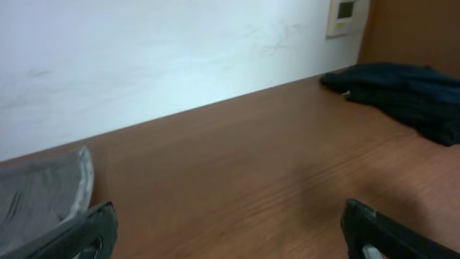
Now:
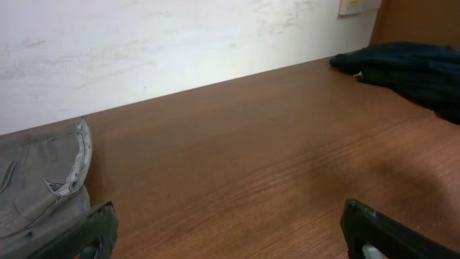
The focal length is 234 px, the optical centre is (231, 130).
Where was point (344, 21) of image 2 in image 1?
[332, 42]
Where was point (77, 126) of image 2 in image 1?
[79, 153]
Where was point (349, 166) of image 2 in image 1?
[337, 188]
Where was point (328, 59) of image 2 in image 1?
[317, 77]
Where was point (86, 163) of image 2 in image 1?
[89, 190]
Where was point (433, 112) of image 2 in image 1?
[415, 131]
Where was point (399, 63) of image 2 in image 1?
[384, 83]
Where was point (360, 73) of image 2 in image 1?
[348, 92]
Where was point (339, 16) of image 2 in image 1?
[327, 37]
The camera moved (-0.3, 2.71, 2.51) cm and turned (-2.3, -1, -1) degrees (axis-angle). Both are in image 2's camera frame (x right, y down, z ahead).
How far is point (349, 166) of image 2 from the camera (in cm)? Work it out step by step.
Match in image 1: (337, 188)
Lens distortion: small
Without the rotation = (337, 188) rotated by (2.3, 1, 1) degrees = (340, 180)
Parallax in y = 180 − 166 = 14 px
Pixels from centre = 180 − 130 = 50 px
Depth = (focal length × move down − pixels from centre × move ahead) / parallax = (234 × 2.71 − 50 × 2.51) / 14 = (634.14 − 125.5) / 14 = 508.64 / 14 = 36.3 cm
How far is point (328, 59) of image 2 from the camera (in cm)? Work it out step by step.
Match in image 1: (317, 77)
Lens distortion: small
Without the rotation = (317, 77) rotated by (2.3, 1, 1) degrees = (324, 68)
Parallax in y = 68 − 59 = 9 px, too small to triangulate
Depth by eye ≈ 84.4 cm
